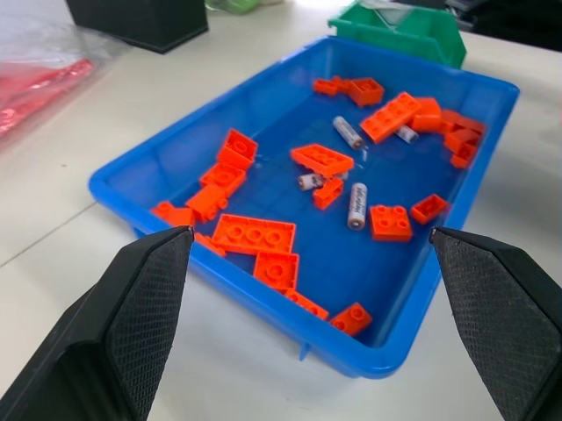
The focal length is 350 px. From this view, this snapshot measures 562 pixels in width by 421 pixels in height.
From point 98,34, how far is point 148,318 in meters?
0.582

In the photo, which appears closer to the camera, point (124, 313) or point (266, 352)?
point (124, 313)

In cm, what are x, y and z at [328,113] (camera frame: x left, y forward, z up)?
(-5.6, 39.0, 11.4)

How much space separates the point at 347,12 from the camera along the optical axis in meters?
0.446

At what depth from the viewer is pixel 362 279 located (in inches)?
9.58

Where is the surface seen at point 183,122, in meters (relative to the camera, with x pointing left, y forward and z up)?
(0.077, 0.275, 0.074)

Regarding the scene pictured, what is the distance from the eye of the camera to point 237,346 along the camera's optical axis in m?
0.213

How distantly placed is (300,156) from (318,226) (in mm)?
72

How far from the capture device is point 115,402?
0.061 meters

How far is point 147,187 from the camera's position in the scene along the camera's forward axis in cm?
26.5

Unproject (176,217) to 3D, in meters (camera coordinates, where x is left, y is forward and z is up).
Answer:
(0.077, 0.259, -0.003)

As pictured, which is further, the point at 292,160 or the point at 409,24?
the point at 409,24

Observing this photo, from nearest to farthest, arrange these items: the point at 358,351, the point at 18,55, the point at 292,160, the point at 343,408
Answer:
the point at 358,351, the point at 343,408, the point at 292,160, the point at 18,55

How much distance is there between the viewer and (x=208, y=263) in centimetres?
18.9

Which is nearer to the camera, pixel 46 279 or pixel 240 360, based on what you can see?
pixel 240 360

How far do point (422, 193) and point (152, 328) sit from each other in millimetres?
282

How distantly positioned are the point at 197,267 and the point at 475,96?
0.342 m

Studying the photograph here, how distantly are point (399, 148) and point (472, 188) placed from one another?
12.3 cm

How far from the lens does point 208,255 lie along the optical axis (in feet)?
0.632

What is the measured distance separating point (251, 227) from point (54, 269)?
0.145 metres

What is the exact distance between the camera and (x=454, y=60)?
434 mm

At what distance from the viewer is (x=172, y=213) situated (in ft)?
0.862

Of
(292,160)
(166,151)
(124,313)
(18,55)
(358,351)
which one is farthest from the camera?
(18,55)
